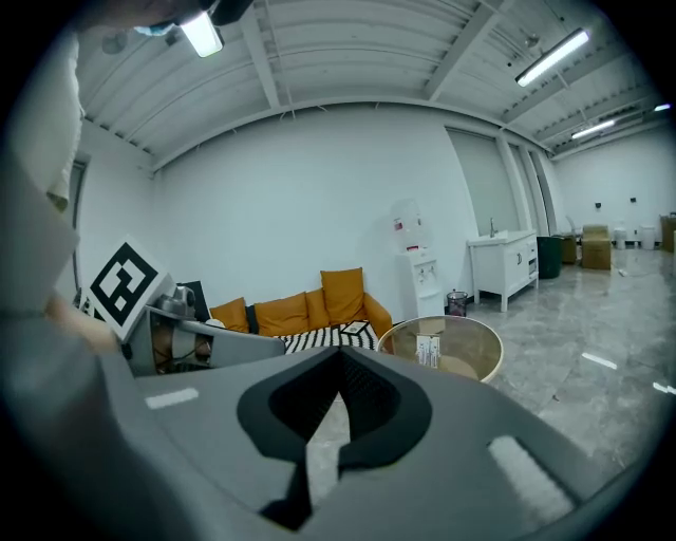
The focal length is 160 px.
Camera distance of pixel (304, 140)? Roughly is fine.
143 cm

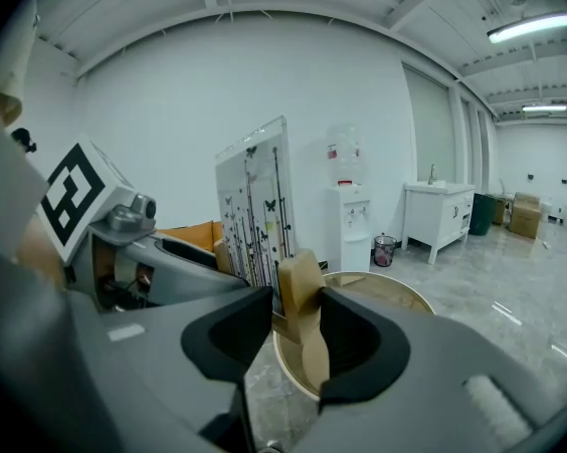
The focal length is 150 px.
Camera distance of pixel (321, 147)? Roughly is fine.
113 cm

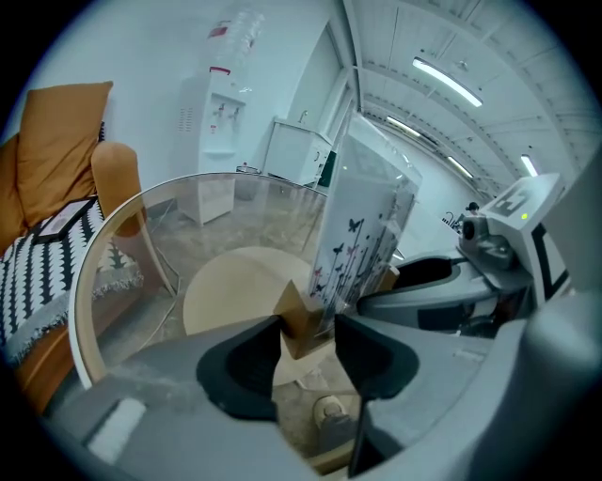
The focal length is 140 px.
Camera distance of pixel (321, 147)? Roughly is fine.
146 cm

